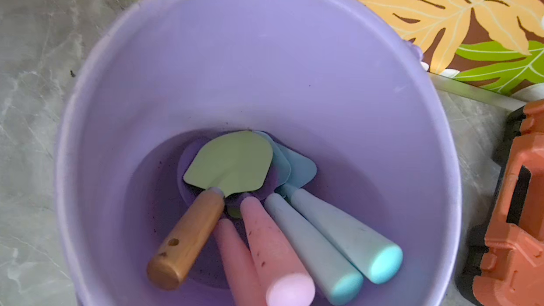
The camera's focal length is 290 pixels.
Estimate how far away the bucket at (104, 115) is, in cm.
14.6
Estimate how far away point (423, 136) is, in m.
0.17
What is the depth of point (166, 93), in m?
0.18
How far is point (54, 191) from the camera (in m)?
0.12
